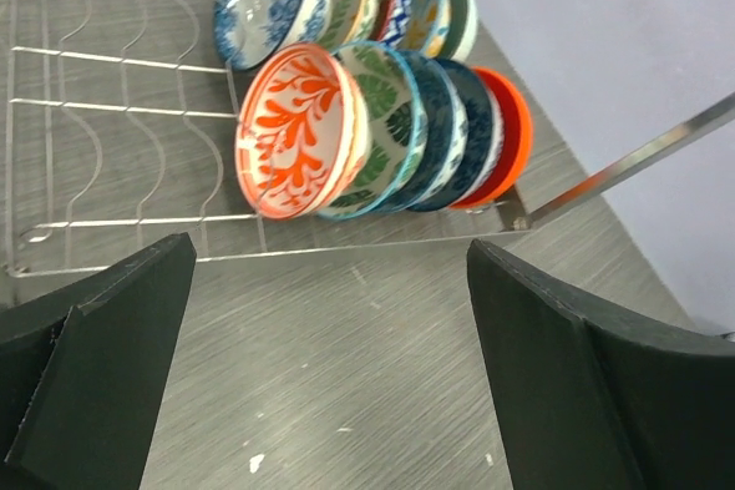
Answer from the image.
**Question:** How much space is there between your fingertips and the orange-patterned bowl located at column 299, row 130?
**Answer:** The fingertips are 22.6 cm from the orange-patterned bowl located at column 299, row 130.

